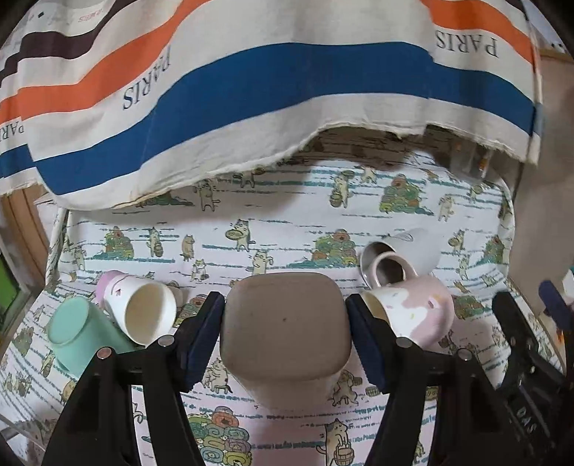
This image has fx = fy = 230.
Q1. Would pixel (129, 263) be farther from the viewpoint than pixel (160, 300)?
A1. yes

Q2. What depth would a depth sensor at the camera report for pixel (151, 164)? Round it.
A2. ~21 cm

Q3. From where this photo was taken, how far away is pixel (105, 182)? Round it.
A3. ~23 cm

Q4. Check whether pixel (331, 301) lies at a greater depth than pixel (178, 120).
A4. no

